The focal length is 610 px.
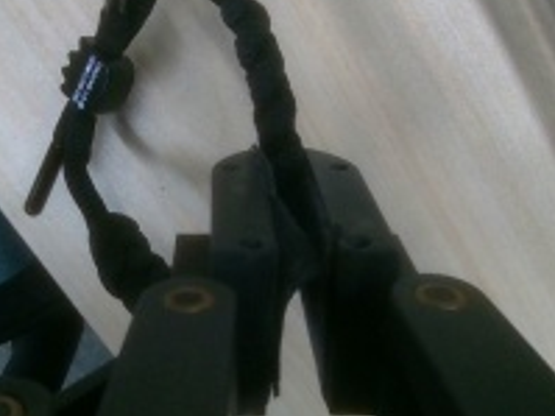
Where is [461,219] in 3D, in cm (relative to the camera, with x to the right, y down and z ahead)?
(4.4, 0.2, 15.2)

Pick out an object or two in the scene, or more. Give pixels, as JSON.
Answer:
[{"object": "black braided cord bracelet", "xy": [193, 76]}]

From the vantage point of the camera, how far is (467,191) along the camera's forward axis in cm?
14.9

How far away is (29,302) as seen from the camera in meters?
0.32

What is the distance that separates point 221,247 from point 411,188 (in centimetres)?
8.1

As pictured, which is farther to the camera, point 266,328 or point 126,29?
point 126,29

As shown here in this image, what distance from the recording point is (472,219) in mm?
152

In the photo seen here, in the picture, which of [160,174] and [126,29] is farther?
[160,174]

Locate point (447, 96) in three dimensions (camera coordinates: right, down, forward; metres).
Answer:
(0.038, -0.025, 0.140)

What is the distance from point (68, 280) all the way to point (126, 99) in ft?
0.18

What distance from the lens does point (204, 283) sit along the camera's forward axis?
7.6 cm

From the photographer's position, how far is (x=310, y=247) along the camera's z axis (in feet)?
0.29

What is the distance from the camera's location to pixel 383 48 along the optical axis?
136mm

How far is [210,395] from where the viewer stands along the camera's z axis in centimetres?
5.8

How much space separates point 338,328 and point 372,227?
0.01 meters

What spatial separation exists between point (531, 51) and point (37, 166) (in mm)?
121

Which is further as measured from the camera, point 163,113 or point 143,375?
point 163,113

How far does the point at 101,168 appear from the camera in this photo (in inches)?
5.97
